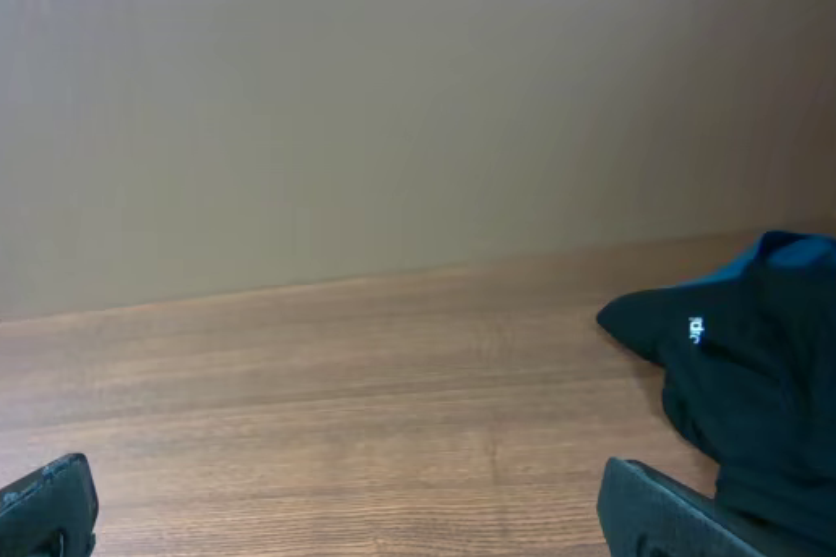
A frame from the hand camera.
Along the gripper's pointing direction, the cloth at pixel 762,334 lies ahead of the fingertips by 255 mm.
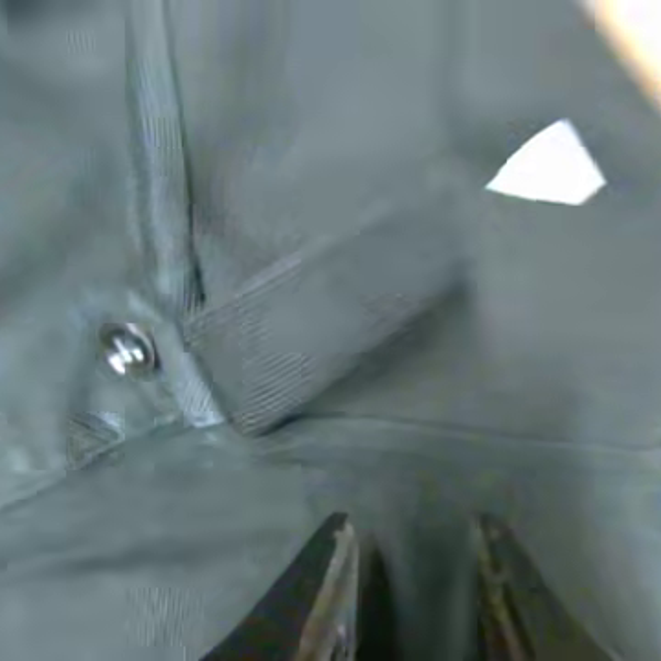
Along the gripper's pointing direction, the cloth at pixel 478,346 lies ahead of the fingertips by 57 mm.
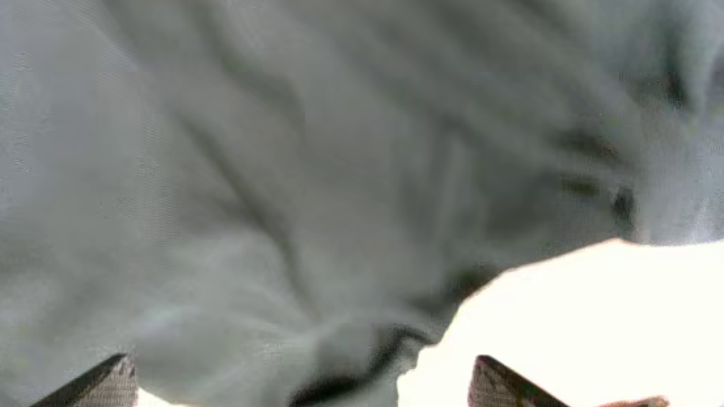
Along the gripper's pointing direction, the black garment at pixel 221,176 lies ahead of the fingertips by 117 mm.
